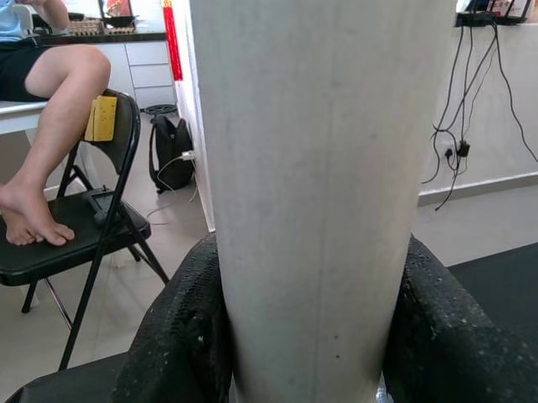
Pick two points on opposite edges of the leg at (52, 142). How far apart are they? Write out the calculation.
Real size ≈ 48.5 cm
Opposite edges: (33, 228), (74, 45)
Size in the image = √((74 - 33)² + (228 - 45)²) = 188 px
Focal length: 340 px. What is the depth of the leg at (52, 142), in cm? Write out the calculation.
Depth = focal length × real size / size in the image = 340 × 48.5 / 188 = 87.7 cm
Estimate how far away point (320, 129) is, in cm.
5.1
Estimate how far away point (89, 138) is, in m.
0.88
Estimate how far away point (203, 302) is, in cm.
6.3
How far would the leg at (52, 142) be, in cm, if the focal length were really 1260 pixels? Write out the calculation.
Depth = focal length × real size / size in the image = 1260 × 48.5 / 188 = 325.1 cm
